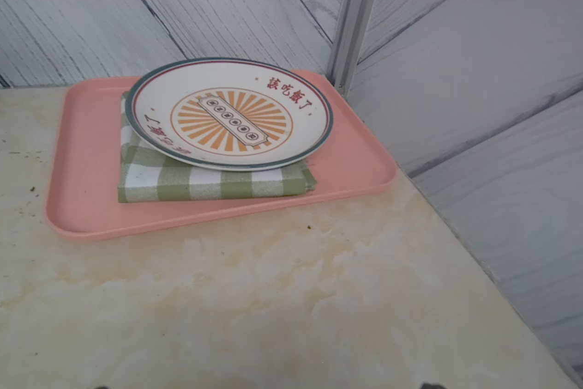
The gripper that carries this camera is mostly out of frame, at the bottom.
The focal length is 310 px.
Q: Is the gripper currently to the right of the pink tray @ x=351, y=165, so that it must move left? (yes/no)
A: No
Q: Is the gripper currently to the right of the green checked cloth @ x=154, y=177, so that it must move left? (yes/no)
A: Yes
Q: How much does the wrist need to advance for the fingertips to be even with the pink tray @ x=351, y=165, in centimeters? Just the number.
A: 23.2
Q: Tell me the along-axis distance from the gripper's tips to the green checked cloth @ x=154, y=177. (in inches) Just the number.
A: 6.4
